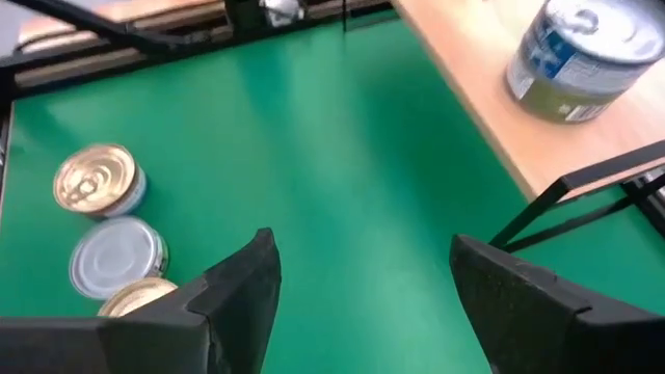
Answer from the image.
Query: State the distance between the gripper fingertips and the blue-labelled can located at (577, 54). Tell me briefly.
Result: The distance separating the blue-labelled can located at (577, 54) from the fingertips is 212 mm.
